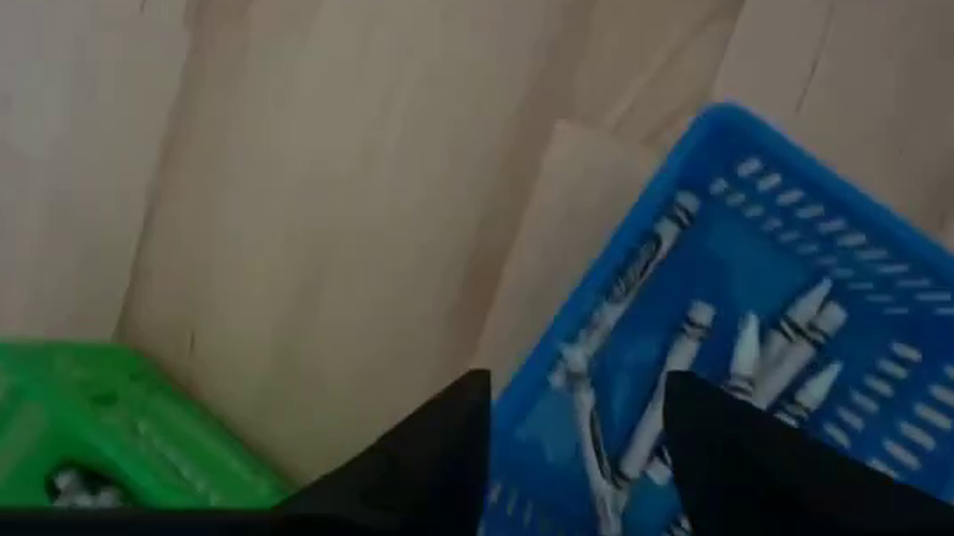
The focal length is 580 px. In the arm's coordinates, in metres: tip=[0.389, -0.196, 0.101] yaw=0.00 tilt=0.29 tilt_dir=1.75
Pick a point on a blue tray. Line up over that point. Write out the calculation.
Blue tray: pixel (882, 259)
Going straight down, the gripper lands at: (574, 337)
Gap right in the picture ≈ 0.083 m
Gap up in the picture ≈ 0.028 m
Picture right, in the arm's axes = (cos(yaw), sin(yaw)) = (cos(0.00), sin(0.00)) = (1.000, 0.000)
Picture up, in the arm's axes = (-sin(yaw), cos(yaw)) = (0.000, 1.000)
Move = gap right × picture right + gap up × picture up = 0.083 × (1.000, 0.000) + 0.028 × (0.000, 1.000) = (0.083, 0.028) m
Target = tip + move = (0.389, -0.196) + (0.083, 0.028) = (0.472, -0.168) m
Length of the move = √(0.083² + 0.028²) = 0.088 m
Already lined up (within 0.02 m)? 0.088 ≥ 0.02, so no
